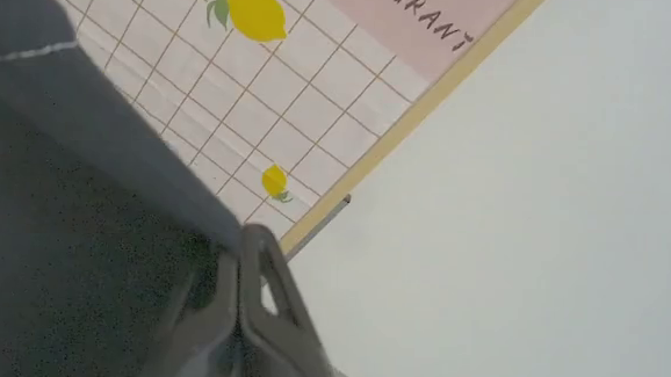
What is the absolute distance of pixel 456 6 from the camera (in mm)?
568

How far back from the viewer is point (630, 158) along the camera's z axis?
77.1cm

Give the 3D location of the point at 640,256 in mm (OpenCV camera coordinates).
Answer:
(392, 90, 840)

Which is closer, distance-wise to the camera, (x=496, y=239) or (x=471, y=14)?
(x=471, y=14)

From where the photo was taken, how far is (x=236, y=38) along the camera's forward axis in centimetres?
59.0

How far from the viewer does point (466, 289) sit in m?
0.897

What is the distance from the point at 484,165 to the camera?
79.3 centimetres

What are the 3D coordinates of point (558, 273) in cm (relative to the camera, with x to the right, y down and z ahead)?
(30.1, 11.7, 86.4)

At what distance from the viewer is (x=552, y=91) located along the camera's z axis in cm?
73.6

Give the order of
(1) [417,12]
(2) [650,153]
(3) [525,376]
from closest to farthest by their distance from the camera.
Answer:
(1) [417,12]
(2) [650,153]
(3) [525,376]

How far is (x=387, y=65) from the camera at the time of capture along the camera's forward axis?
59.7 centimetres

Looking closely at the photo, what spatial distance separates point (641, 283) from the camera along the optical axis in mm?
861

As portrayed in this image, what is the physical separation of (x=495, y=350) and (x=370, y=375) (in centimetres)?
20.2

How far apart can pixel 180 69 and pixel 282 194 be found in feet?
0.613

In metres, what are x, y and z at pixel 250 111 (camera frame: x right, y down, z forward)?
(-0.093, -0.084, 0.628)

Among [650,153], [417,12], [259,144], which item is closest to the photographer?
[417,12]

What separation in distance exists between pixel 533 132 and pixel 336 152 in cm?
26.5

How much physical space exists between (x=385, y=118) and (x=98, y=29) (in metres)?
0.327

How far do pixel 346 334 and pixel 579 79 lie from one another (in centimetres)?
50.8

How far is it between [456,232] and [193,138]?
40.4 cm

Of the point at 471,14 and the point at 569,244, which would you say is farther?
the point at 569,244

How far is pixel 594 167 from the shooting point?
0.782 m

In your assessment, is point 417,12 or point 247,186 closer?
point 417,12
